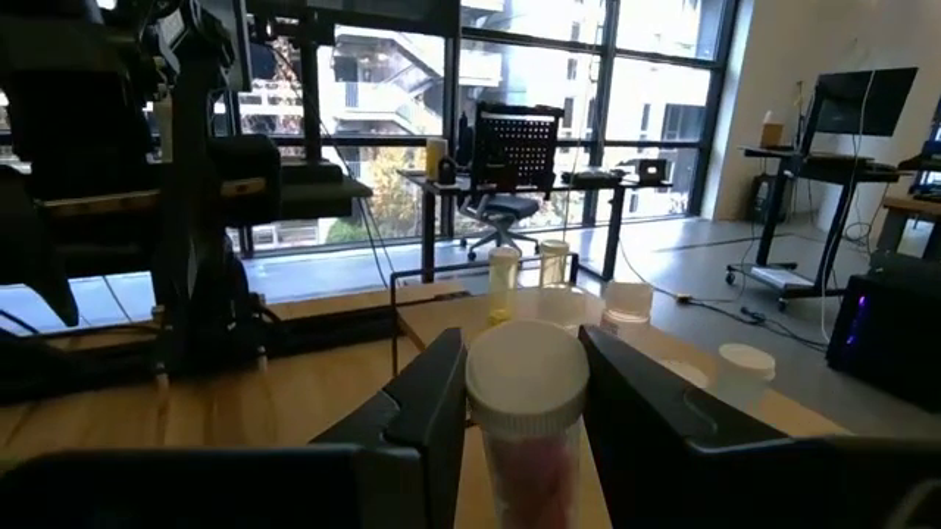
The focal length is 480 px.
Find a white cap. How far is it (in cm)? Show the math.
Pixel: (527, 360)
Opposite edges: (527, 321), (527, 437)
Apparent size = 437 − 321 = 116 px
Physical size ≈ 2.5 cm
Depth = focal length × physical size ÷ apparent size = 480 × 2.5 ÷ 116 = 10.3 cm
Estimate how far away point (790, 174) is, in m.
3.065
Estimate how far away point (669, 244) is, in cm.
423.2
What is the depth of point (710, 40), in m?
4.511
